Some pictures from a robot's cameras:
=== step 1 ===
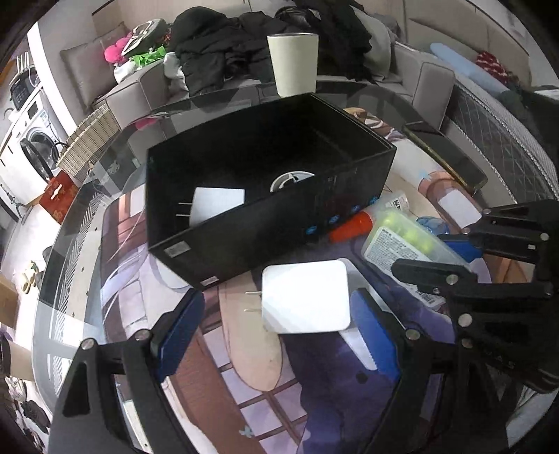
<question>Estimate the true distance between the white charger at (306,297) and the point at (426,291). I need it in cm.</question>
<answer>~7.4 cm</answer>
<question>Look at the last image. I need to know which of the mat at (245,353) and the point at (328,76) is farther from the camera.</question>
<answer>The point at (328,76).</answer>
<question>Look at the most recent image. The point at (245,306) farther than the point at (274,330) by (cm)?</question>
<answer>The gap is 3.3 cm.</answer>
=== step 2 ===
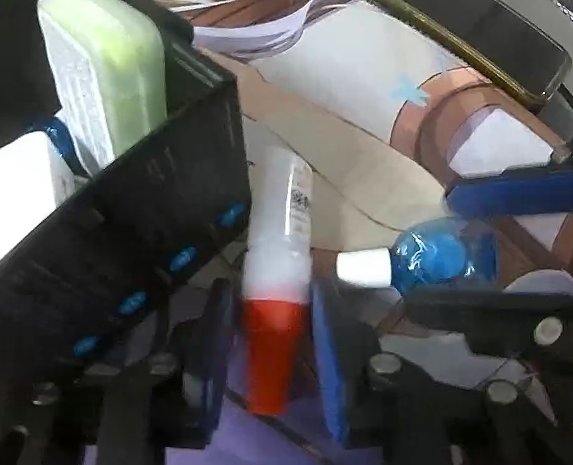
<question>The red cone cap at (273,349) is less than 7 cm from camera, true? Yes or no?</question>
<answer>No.</answer>
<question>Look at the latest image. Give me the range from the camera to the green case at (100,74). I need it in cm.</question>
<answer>7.5 cm, roughly.</answer>
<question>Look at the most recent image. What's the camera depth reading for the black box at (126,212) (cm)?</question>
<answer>7.9 cm, roughly.</answer>
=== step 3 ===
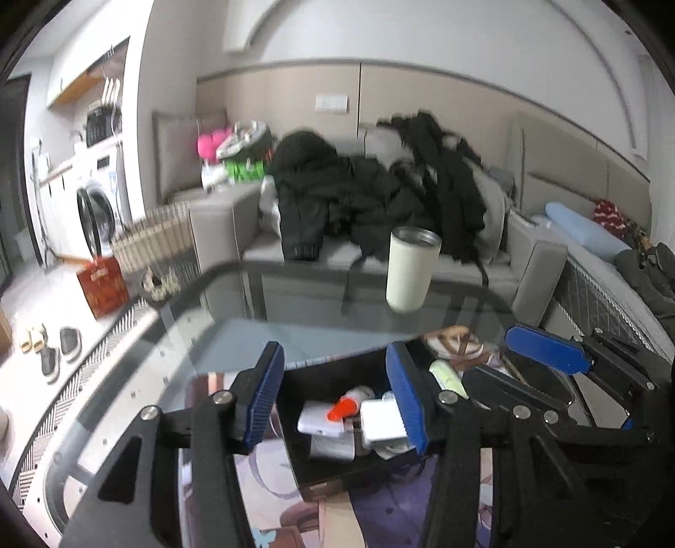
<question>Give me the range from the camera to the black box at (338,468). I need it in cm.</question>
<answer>20.1 cm or so.</answer>
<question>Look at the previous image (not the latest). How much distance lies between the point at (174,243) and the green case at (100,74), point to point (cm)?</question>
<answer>Estimated: 5.0 cm.</answer>
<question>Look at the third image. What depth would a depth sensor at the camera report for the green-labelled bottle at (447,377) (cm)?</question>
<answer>Estimated at 21.9 cm.</answer>
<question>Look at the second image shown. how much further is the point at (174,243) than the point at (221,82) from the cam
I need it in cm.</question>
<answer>3.0 cm.</answer>
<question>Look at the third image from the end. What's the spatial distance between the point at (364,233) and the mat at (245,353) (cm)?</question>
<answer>That's roughly 13.7 cm.</answer>
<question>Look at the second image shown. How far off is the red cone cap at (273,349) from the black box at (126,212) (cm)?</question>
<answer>approx 5.8 cm</answer>
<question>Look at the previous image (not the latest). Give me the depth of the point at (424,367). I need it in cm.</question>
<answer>12.3 cm from the camera.</answer>
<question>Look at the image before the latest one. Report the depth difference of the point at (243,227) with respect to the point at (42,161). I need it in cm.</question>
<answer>Close to 3.8 cm.</answer>
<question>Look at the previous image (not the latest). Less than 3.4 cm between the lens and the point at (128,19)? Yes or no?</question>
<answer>No.</answer>
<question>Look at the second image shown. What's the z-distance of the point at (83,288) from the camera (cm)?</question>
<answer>Maybe 8.5 cm.</answer>
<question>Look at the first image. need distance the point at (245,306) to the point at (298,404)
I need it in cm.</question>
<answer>approx 8.4 cm</answer>
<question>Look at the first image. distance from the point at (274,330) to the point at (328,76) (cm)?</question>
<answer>They're about 84.2 cm apart.</answer>
